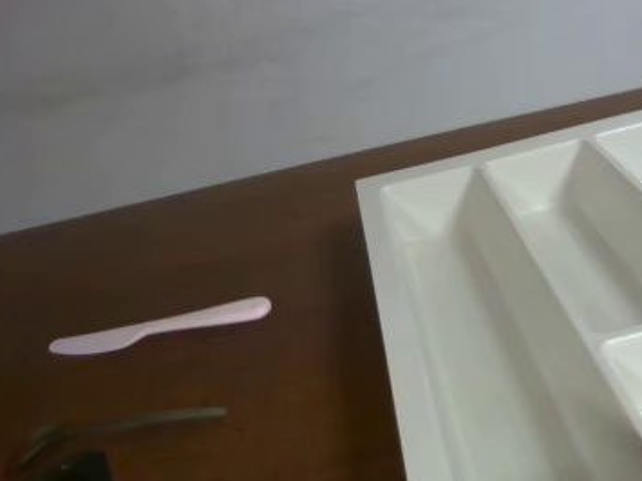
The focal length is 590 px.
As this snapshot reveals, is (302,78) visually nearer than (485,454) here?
No

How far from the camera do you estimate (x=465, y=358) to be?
0.333 meters

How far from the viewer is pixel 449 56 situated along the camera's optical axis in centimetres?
56.5

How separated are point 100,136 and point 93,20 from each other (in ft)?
0.356

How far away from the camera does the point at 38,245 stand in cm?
62.7

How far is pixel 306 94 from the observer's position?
1.932 feet

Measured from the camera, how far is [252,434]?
0.329m

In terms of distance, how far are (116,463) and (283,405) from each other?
98mm

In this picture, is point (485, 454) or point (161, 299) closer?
point (485, 454)

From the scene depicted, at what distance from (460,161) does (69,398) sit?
314 millimetres

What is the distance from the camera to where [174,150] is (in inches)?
24.41

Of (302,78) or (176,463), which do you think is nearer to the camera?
(176,463)

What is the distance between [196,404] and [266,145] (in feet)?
1.047

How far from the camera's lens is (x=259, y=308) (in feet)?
1.391

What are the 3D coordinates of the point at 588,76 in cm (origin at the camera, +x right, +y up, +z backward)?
(26.9, 16.5, -56.8)

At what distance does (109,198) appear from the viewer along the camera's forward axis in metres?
0.648

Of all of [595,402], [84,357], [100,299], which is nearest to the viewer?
[595,402]

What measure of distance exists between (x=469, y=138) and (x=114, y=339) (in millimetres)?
367

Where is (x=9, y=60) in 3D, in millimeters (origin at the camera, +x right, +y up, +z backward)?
(-282, 164, -583)

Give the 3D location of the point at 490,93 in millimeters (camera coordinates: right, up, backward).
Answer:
(171, 148, -580)

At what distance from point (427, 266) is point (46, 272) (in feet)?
1.187

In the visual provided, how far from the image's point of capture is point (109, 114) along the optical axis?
0.605 m

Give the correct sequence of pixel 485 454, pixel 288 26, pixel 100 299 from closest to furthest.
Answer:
pixel 485 454 < pixel 100 299 < pixel 288 26
